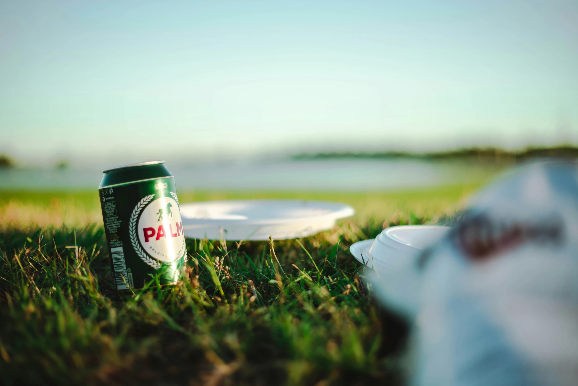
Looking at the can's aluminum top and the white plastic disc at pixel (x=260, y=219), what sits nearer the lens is the can's aluminum top.
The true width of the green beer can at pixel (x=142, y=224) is 6.6 cm.
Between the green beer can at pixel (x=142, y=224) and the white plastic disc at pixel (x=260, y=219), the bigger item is the white plastic disc.
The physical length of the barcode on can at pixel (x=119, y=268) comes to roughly 3.7 cm.
